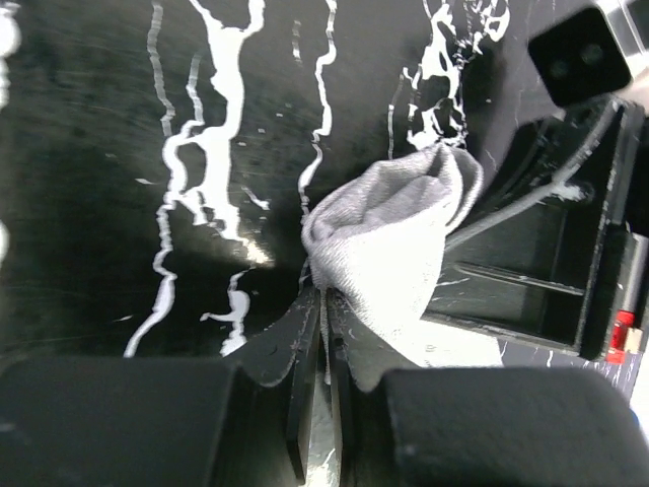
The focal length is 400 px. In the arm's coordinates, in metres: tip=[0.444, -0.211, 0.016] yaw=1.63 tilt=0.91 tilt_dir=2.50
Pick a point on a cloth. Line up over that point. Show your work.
Cloth: pixel (375, 235)
Going straight down, the gripper lands at: (320, 298)
Offset right in the image ≈ 0.010 m
Offset up in the image ≈ 0.026 m
Image right, in the arm's axes = (cos(yaw), sin(yaw)) = (cos(1.63), sin(1.63)) = (-0.059, 0.998)
Image up, in the arm's axes = (-sin(yaw), cos(yaw)) = (-0.998, -0.059)
Move = offset right × image right + offset up × image up = 0.010 × (-0.059, 0.998) + 0.026 × (-0.998, -0.059) = (-0.027, 0.008) m
Goal = tip + move = (0.444, -0.211) + (-0.027, 0.008) = (0.417, -0.203) m
Length of the move = √((-0.027)² + 0.008²) = 0.028 m
Already lined up (within 0.02 m)? 0.028 ≥ 0.02, so no
